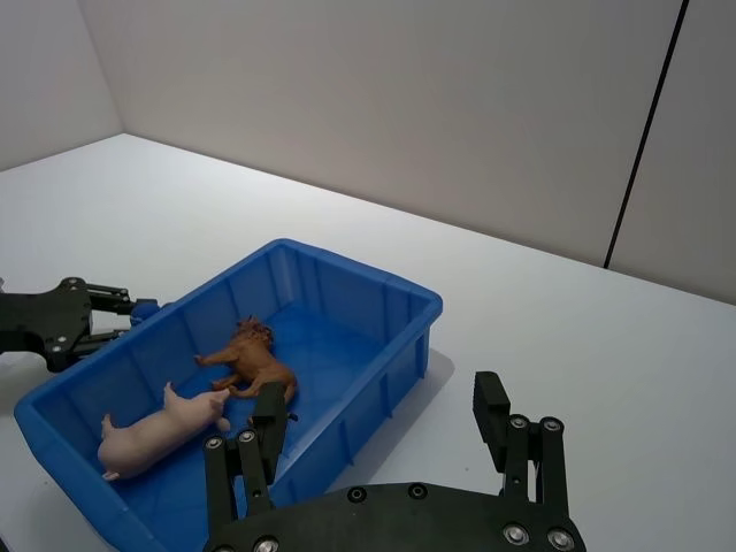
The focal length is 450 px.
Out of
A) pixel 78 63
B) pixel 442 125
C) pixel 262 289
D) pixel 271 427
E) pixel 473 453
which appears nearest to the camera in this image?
pixel 271 427

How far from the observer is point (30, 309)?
0.372 m

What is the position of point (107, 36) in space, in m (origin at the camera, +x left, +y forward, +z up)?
(0.466, 0.810, 0.435)

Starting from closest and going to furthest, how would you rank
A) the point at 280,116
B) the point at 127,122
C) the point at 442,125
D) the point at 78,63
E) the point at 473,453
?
the point at 473,453, the point at 442,125, the point at 280,116, the point at 78,63, the point at 127,122

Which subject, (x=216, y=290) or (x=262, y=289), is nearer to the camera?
(x=216, y=290)

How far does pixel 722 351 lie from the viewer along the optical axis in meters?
0.373

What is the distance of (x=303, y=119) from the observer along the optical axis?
638mm

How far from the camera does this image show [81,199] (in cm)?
69.2

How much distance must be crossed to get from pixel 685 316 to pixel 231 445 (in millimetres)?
426

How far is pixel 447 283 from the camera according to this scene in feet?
1.553

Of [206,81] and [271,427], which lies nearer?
[271,427]

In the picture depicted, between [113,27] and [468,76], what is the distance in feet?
2.205

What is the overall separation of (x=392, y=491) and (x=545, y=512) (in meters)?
0.036

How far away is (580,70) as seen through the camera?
40.8 centimetres

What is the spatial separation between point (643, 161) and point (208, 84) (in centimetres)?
62.0

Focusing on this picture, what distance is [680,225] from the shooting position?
16.51 inches

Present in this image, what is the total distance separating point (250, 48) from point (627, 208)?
0.521 metres

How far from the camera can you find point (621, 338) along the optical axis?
39.4 centimetres

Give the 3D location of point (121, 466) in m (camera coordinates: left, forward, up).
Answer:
(0.157, 0.288, -0.122)

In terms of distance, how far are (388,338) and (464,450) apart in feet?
0.377

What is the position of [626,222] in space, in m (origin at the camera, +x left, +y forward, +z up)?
(-0.260, 0.449, 0.054)

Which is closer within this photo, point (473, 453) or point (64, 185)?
point (473, 453)

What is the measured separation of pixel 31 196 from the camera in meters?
0.716
